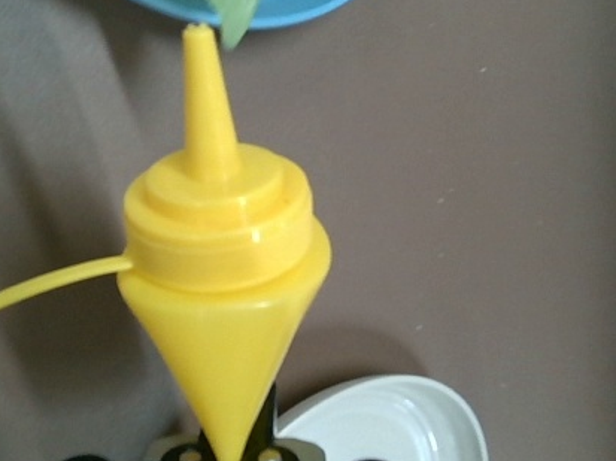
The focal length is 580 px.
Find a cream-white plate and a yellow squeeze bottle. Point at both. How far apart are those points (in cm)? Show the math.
Cream-white plate: at (409, 422), depth ≈ 30.9 cm
Yellow squeeze bottle: at (227, 254), depth ≈ 10.6 cm
Difference across the image ≈ 13.3 cm
Depth difference = 30.9 - 10.6 = 20.3 cm
Straight-line distance = √(difference across the image² + depth difference²) = √(13.3² + 20.3²) = 24.3 cm
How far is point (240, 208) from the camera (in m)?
0.106
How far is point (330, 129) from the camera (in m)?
0.265
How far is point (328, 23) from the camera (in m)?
0.256
